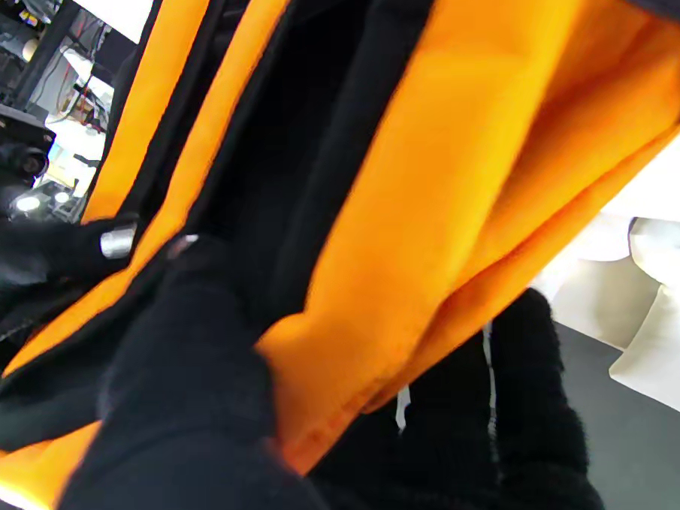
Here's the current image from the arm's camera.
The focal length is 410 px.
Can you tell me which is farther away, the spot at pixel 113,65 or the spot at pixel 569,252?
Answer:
the spot at pixel 113,65
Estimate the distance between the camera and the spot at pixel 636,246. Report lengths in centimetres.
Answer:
about 57.7 centimeters
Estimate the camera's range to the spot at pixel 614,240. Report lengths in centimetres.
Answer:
about 60.0 centimeters
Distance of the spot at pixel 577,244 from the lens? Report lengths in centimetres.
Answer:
about 64.6 centimeters
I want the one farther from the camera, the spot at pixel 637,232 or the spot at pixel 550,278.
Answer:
the spot at pixel 550,278
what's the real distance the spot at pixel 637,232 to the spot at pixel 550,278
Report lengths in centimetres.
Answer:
about 13.9 centimeters
